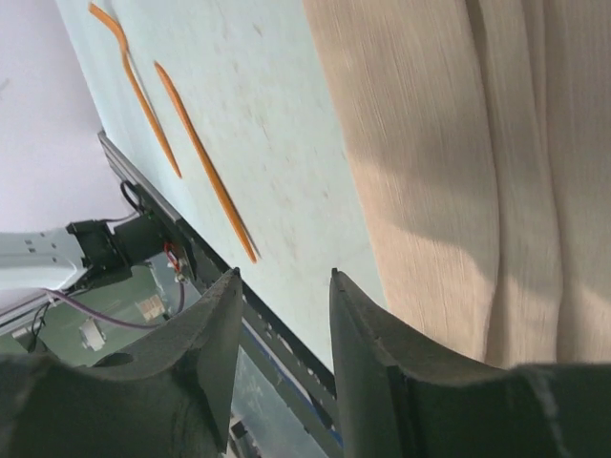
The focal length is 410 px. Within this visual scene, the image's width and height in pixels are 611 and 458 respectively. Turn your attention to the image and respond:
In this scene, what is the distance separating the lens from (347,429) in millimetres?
101

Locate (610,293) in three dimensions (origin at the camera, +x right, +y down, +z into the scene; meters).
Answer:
(0.088, 0.019, 0.121)

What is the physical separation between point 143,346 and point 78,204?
86.1 cm

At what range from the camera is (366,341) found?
0.275ft

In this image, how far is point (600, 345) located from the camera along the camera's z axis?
0.429 feet

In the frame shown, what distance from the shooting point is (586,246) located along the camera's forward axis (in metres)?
0.12

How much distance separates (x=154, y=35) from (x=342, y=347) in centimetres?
30.9

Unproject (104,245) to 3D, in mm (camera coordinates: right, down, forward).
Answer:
(-265, 22, 531)

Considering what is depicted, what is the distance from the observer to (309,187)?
0.23 meters

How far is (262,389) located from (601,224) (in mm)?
487

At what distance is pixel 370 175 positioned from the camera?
168mm

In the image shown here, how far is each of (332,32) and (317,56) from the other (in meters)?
0.03

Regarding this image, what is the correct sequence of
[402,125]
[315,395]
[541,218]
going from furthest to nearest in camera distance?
[315,395]
[402,125]
[541,218]

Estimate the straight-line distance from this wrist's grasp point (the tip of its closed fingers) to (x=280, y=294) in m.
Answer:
0.20

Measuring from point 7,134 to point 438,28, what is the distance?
79.5 cm

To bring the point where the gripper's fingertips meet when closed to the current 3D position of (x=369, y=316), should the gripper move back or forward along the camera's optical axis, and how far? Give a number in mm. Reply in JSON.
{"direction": "back", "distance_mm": 51}

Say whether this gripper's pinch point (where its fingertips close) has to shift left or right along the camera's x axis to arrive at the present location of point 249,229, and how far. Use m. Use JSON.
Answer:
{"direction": "left", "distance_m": 0.039}

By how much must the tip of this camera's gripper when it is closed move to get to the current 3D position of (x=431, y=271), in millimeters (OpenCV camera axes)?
(57, 0, 14)

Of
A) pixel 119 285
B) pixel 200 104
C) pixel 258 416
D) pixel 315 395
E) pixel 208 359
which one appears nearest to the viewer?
pixel 208 359

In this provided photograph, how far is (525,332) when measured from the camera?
142mm

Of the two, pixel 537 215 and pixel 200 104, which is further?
pixel 200 104

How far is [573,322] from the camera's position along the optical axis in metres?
0.14

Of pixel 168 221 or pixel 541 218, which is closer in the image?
pixel 541 218

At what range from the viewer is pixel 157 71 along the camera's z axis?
344 millimetres

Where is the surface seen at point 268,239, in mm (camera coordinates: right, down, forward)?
(-28, 8, 312)

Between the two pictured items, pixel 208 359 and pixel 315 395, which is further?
pixel 315 395

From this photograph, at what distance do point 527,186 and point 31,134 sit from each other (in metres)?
0.82
